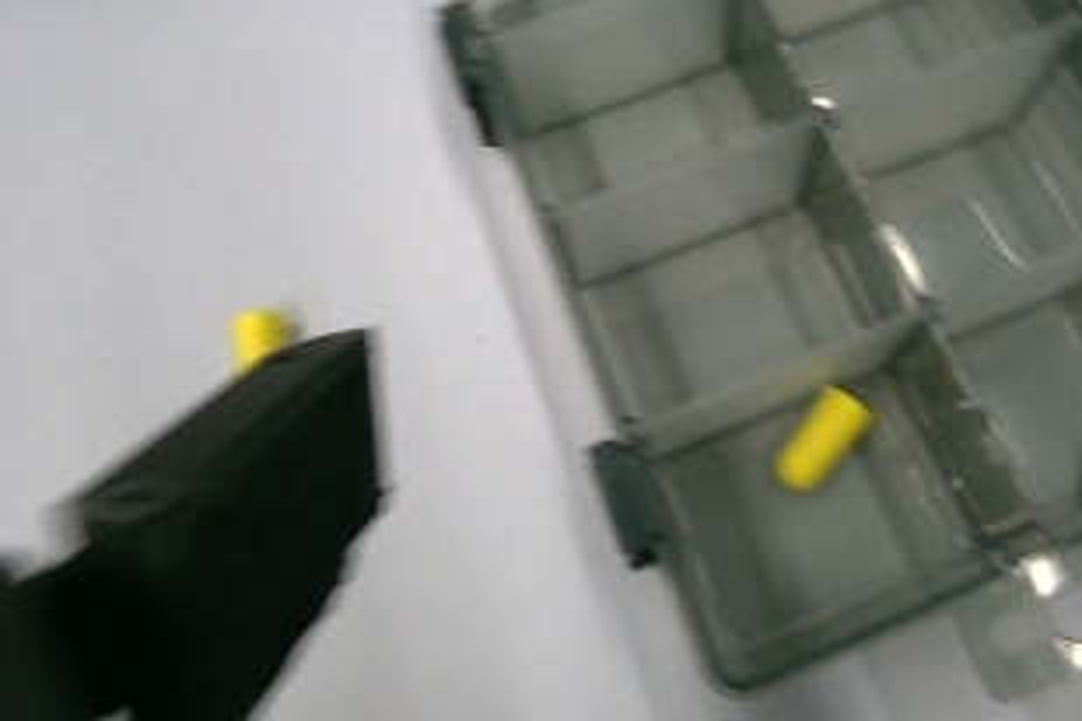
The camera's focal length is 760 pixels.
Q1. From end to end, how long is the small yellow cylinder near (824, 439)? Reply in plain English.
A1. I'd put the small yellow cylinder near (824, 439) at 0.024 meters.

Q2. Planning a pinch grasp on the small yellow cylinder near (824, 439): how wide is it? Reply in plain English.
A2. I'd put it at 0.012 meters.

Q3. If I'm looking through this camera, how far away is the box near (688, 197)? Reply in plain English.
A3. 0.174 meters from the camera.

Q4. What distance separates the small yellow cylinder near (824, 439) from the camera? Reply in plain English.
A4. That's 0.170 meters.

